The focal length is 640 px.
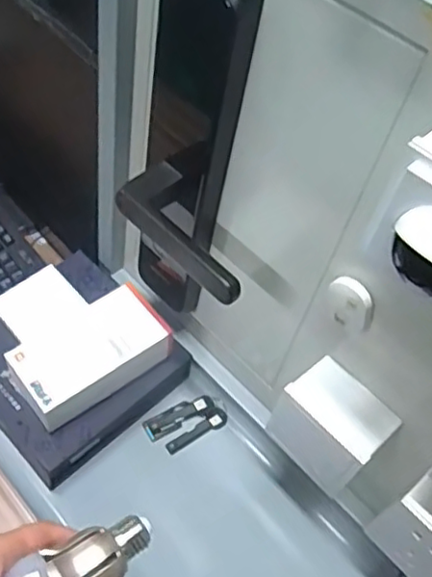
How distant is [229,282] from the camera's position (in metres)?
0.495

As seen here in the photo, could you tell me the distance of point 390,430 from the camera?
0.542 m

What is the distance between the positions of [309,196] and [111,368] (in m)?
0.311

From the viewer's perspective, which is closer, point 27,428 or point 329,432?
point 329,432

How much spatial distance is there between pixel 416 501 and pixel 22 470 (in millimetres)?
463

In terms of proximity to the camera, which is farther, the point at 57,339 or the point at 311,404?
the point at 57,339

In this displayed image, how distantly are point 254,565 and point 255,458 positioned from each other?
13.1cm

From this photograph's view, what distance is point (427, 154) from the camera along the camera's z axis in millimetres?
329

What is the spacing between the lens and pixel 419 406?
58.6 centimetres

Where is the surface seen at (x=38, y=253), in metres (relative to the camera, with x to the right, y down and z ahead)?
(-0.250, -0.049, 0.885)

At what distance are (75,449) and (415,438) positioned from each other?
0.330 m

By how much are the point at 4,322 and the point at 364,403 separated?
0.382 meters

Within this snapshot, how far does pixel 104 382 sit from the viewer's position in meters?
0.647

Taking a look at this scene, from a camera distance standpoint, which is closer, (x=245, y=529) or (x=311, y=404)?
(x=311, y=404)

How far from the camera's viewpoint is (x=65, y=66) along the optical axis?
1.169m

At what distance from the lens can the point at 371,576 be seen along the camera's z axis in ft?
2.155

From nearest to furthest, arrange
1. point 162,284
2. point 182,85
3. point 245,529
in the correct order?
point 182,85 → point 162,284 → point 245,529

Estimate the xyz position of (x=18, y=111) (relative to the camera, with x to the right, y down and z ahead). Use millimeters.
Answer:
(-374, -336, 1183)

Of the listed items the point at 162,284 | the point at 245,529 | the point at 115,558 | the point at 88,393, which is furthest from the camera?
the point at 245,529

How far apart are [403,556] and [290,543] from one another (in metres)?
0.228

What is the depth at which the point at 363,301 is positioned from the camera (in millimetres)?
497

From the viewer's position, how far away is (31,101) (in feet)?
3.883

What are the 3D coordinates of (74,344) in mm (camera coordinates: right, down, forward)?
(-145, 57, 644)
